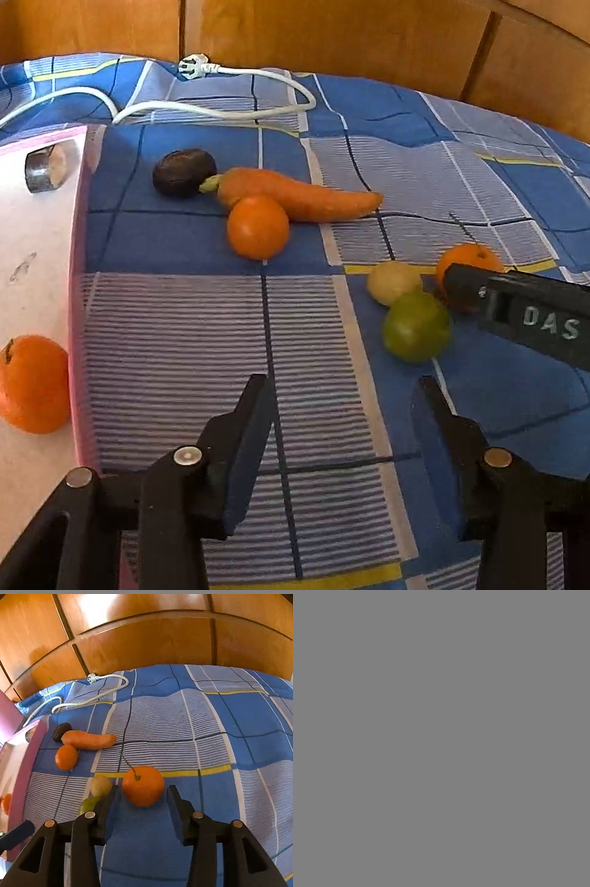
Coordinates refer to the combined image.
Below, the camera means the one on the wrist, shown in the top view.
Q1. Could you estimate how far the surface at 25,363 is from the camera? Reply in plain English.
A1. In camera coordinates, the surface at 25,363 has a depth of 11.1 centimeters.

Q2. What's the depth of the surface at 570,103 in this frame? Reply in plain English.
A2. The surface at 570,103 is at a depth of 45.1 centimeters.

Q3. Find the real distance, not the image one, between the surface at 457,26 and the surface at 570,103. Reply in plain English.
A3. The straight-line distance between the surface at 457,26 and the surface at 570,103 is 27.5 centimeters.

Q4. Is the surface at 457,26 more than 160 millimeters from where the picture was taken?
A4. Yes.

